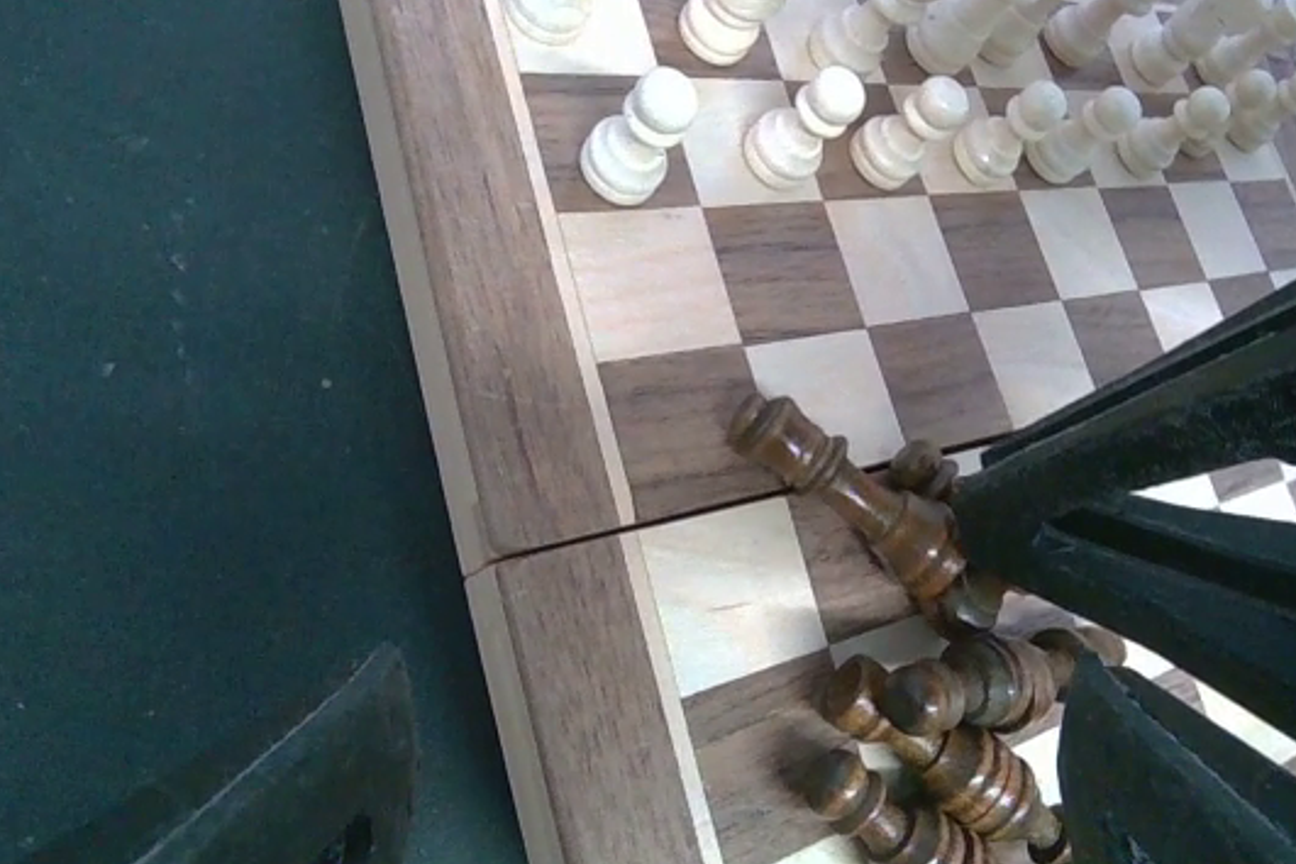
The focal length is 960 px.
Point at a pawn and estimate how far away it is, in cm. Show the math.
Position in the image: (784, 145)
Edges: (757, 176), (855, 77)
Size in pixels = sqrt((855 - 757)^2 + (176 - 77)^2) = 139 px
Physical size ≈ 2.9 cm
Distance from the camera = focal length * physical size / size in pixels = 960 * 2.9 / 139 = 20.0 cm
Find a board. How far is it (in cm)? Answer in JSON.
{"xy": [665, 604], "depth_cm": 16.1}
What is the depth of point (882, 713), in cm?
15.7
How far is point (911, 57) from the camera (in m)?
0.24
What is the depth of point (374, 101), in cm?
17.7
